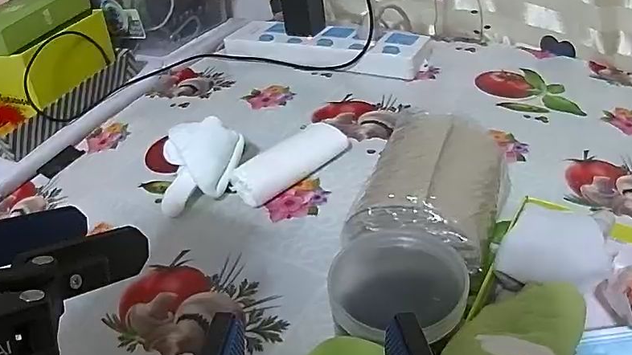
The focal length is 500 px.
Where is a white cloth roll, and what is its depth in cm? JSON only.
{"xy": [274, 169], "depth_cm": 38.4}
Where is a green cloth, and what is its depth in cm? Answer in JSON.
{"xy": [520, 344], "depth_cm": 19.9}
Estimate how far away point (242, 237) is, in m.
0.36
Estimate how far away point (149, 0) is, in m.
0.63
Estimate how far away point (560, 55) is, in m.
0.54
